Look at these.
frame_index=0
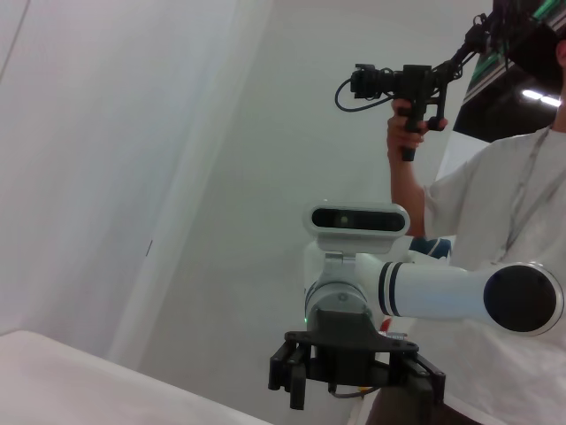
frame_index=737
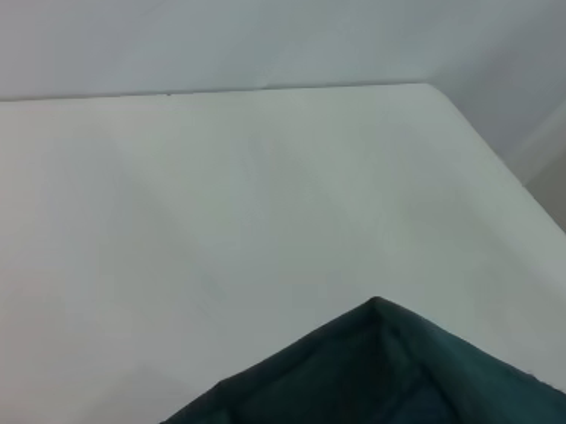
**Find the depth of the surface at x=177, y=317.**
0.46m

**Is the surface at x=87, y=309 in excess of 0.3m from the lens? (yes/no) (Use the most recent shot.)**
Yes

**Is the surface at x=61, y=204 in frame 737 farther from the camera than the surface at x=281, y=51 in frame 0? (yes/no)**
No

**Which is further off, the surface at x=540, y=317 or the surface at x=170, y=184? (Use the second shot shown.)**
The surface at x=540, y=317

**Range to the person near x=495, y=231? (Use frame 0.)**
0.95m

